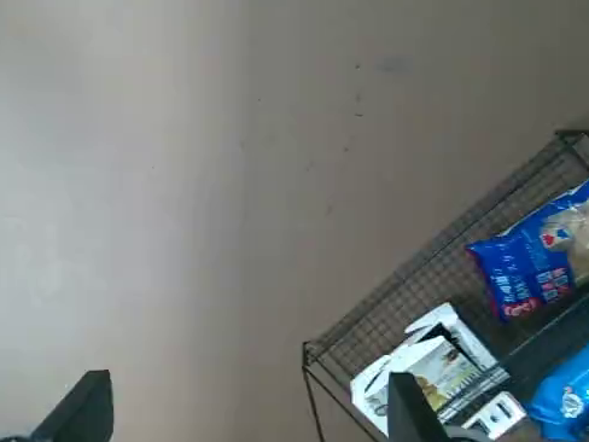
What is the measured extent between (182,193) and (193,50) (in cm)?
17.2

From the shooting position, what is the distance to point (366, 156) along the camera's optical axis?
55.5cm

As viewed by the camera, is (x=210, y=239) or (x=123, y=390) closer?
(x=210, y=239)

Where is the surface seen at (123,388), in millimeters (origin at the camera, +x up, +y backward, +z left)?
(-223, -617, 228)

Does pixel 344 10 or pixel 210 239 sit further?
pixel 210 239

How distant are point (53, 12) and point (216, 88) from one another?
0.715ft

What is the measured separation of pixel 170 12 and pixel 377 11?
0.24 meters

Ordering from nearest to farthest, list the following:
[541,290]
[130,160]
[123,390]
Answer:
1. [541,290]
2. [130,160]
3. [123,390]

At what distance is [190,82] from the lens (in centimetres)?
55.1

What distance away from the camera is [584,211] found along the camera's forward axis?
20.00 inches

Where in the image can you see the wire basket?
(398,275)

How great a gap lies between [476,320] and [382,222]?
0.17m

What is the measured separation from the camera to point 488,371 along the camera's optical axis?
0.53m

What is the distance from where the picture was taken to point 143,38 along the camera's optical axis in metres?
0.55

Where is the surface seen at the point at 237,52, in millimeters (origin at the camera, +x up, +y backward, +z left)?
(198, -543, 68)

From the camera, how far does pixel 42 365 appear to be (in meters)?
0.62

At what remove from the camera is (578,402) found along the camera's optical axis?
0.38 meters

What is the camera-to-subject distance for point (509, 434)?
39.2cm
